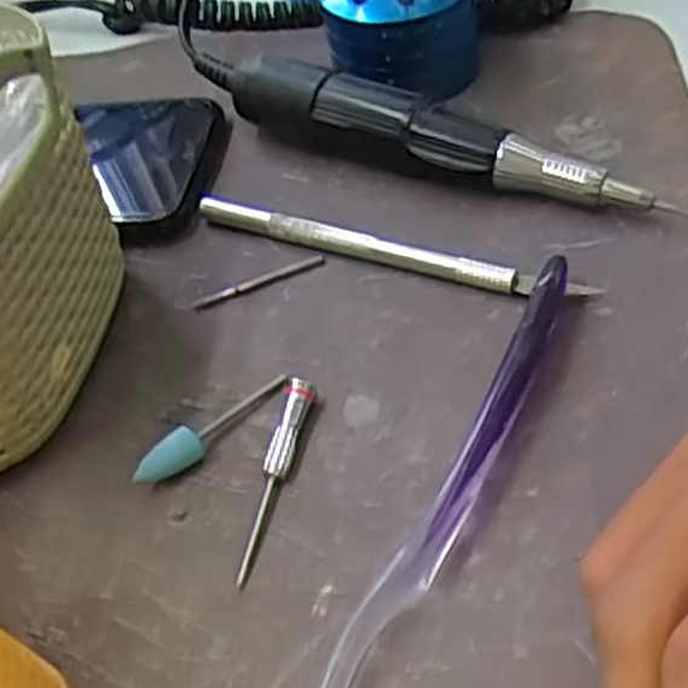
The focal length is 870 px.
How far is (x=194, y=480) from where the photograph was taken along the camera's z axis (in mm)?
241

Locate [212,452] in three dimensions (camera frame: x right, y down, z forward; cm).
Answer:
(-3.6, 3.0, 24.6)

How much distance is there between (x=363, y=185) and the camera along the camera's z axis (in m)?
0.32

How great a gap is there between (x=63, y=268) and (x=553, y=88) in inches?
7.68

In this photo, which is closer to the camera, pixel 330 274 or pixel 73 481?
pixel 73 481

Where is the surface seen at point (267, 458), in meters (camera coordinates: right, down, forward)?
(-0.020, 0.030, 0.232)

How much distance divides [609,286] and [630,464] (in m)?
0.06

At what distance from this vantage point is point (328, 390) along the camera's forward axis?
0.25m

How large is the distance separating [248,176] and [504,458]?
0.542 feet

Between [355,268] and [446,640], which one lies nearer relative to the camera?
[446,640]

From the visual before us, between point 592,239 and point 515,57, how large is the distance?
11.6cm

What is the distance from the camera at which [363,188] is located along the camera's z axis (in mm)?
315

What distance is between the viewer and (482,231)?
29.0 centimetres

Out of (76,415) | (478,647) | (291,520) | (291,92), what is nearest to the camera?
(478,647)

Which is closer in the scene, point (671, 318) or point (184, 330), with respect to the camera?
point (671, 318)

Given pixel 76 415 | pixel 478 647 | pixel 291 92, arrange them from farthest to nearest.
1. pixel 291 92
2. pixel 76 415
3. pixel 478 647

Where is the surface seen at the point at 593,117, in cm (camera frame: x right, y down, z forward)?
(9.3, -8.4, 31.7)

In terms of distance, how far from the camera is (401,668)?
0.19 m

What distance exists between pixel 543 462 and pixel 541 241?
8.7 cm

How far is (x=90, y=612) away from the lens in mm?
220

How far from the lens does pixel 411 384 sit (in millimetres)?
251

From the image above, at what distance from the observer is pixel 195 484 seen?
24.0 cm

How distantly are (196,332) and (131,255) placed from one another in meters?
0.05
